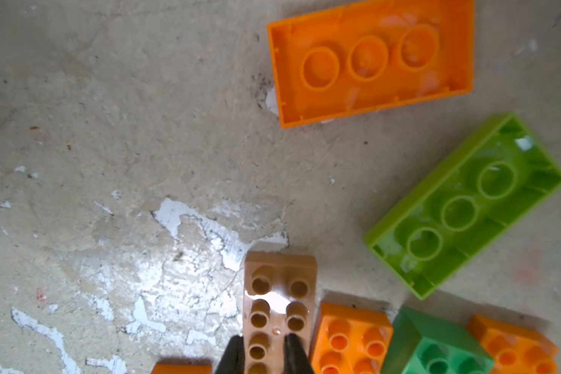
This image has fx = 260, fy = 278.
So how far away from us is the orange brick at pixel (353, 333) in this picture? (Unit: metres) 0.116 metres.
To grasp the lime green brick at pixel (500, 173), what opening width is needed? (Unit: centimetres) 3.3 centimetres.
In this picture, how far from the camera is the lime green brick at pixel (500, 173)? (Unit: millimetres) 94 millimetres.
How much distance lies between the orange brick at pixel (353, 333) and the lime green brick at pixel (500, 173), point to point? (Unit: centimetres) 8.3 centimetres.
